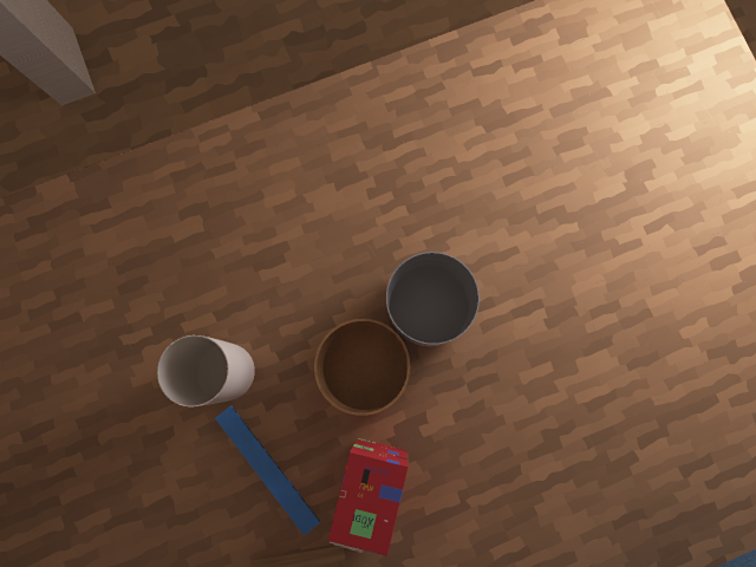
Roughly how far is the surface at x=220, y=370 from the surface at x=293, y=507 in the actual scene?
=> 0.229 m
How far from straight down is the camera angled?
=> 9°
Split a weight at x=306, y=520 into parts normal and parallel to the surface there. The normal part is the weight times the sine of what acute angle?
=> 90°
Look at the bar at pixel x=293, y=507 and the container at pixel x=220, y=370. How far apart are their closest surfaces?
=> 0.008 m
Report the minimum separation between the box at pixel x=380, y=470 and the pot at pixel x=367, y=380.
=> 0.038 m
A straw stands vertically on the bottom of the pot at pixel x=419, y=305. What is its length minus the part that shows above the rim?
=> 0.098 m
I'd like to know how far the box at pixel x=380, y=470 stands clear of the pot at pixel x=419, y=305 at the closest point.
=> 0.154 m
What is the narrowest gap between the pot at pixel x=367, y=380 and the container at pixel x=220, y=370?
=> 0.099 m
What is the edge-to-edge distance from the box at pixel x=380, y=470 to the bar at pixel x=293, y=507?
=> 0.033 m
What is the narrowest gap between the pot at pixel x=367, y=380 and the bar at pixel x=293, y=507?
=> 0.124 m
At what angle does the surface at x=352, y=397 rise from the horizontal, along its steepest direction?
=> 0°
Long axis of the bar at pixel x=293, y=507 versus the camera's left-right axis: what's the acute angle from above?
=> 51°
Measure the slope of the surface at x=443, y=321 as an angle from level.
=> 0°
